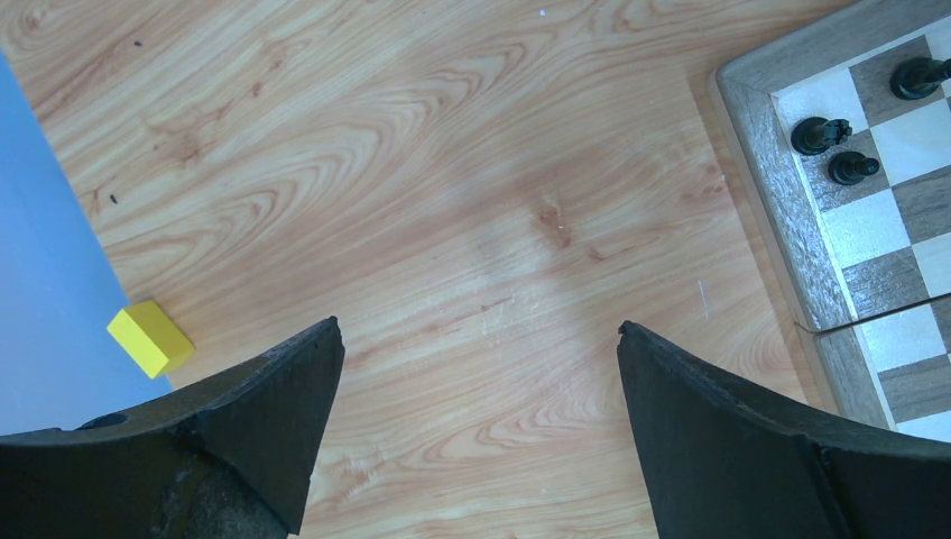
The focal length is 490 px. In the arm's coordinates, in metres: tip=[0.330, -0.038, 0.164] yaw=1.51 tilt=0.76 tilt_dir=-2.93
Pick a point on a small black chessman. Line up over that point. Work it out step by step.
Small black chessman: at (920, 75)
Where the gripper would land: (540, 264)
Offset right in the image ≈ 0.166 m
Offset up in the image ≈ 0.096 m
Image right, in the arm's axes = (cos(yaw), sin(yaw)) = (cos(1.51), sin(1.51)) = (0.061, 0.998)
Image up, in the arm's axes = (-sin(yaw), cos(yaw)) = (-0.998, 0.061)
Move = offset right × image right + offset up × image up = 0.166 × (0.061, 0.998) + 0.096 × (-0.998, 0.061) = (-0.086, 0.172) m
New position = tip + move = (0.330, -0.038) + (-0.086, 0.172) = (0.244, 0.134) m
Distance to move = √((-0.086)² + 0.172²) = 0.192 m
Lined up already (within 0.02 m)? 0.192 ≥ 0.02, so no
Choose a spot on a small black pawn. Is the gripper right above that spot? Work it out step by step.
Small black pawn: at (853, 167)
Where the gripper would land: (540, 264)
Offset right in the image ≈ 0.145 m
Offset up in the image ≈ 0.057 m
Image right, in the arm's axes = (cos(yaw), sin(yaw)) = (cos(1.51), sin(1.51)) = (0.061, 0.998)
Image up, in the arm's axes = (-sin(yaw), cos(yaw)) = (-0.998, 0.061)
Move = offset right × image right + offset up × image up = 0.145 × (0.061, 0.998) + 0.057 × (-0.998, 0.061) = (-0.048, 0.148) m
New position = tip + move = (0.330, -0.038) + (-0.048, 0.148) = (0.282, 0.110) m
Distance to move = √((-0.048)² + 0.148²) = 0.156 m
Lined up (within 0.02 m)? 0.156 ≥ 0.02, so no
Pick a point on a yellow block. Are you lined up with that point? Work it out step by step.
Yellow block: at (144, 330)
Where the gripper would land: (540, 264)
Offset right in the image ≈ -0.276 m
Offset up in the image ≈ -0.058 m
Image right, in the arm's axes = (cos(yaw), sin(yaw)) = (cos(1.51), sin(1.51)) = (0.061, 0.998)
Image up, in the arm's axes = (-sin(yaw), cos(yaw)) = (-0.998, 0.061)
Move = offset right × image right + offset up × image up = -0.276 × (0.061, 0.998) + (-0.058) × (-0.998, 0.061) = (0.041, -0.279) m
New position = tip + move = (0.330, -0.038) + (0.041, -0.279) = (0.371, -0.317) m
Distance to move = √(0.041² + (-0.279)²) = 0.282 m
Lined up (within 0.02 m)? 0.282 ≥ 0.02, so no
